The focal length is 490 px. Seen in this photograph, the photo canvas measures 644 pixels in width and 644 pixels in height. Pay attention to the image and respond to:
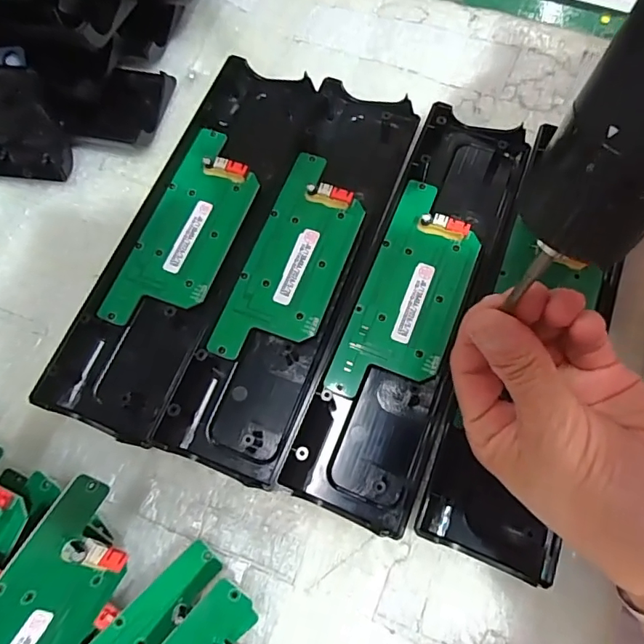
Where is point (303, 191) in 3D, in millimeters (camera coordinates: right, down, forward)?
(-11, -81, 299)

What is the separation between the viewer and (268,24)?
0.355m

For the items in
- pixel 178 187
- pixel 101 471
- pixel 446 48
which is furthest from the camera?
pixel 446 48

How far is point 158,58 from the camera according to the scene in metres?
0.349

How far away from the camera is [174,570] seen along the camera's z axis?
24.1cm

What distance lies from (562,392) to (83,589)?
21.7 cm

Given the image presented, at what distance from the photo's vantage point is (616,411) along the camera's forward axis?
0.185 metres

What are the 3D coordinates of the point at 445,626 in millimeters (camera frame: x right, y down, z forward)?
(59, 144, 238)

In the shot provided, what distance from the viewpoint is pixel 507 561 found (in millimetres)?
237

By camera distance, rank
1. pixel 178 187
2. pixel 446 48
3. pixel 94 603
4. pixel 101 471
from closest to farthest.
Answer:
pixel 94 603 → pixel 101 471 → pixel 178 187 → pixel 446 48

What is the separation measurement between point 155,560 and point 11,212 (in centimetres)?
23.6

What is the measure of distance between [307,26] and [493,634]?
0.395 meters

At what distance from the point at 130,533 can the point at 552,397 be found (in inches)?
8.54

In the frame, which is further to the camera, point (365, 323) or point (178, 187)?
point (178, 187)

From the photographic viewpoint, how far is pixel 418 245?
0.285 m

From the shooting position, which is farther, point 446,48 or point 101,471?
point 446,48

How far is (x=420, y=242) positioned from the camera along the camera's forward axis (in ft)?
0.938

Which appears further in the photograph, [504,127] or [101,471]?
[504,127]

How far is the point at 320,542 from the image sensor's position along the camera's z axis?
25.3 centimetres

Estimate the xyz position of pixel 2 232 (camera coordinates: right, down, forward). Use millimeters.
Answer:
(-206, -59, 321)

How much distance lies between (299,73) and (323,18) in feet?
0.173

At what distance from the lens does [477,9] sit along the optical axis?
345 mm

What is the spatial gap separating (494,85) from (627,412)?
24.6 centimetres
